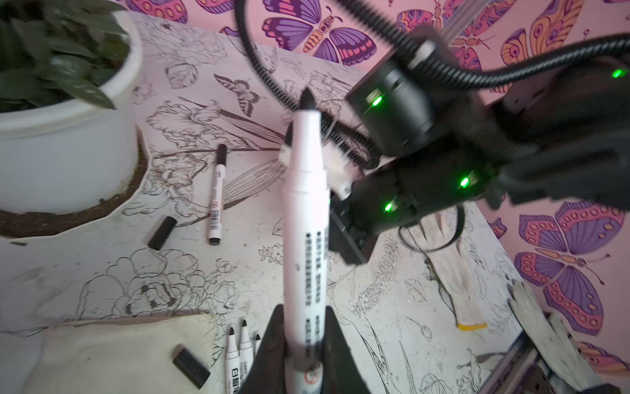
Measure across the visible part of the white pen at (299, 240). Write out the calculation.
Actual size ~ 1.2 cm
Edges: (283, 240), (327, 240)
Size in the image = 327 - 283 = 44 px
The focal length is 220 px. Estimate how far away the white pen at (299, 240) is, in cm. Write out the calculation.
Distance = focal length * actual size / size in the image = 220 * 1.2 / 44 = 6.0 cm
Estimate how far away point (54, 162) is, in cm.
16.1
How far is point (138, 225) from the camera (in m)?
0.244
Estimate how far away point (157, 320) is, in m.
0.210
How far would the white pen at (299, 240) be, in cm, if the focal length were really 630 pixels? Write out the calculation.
Distance = focal length * actual size / size in the image = 630 * 1.2 / 44 = 17.2 cm
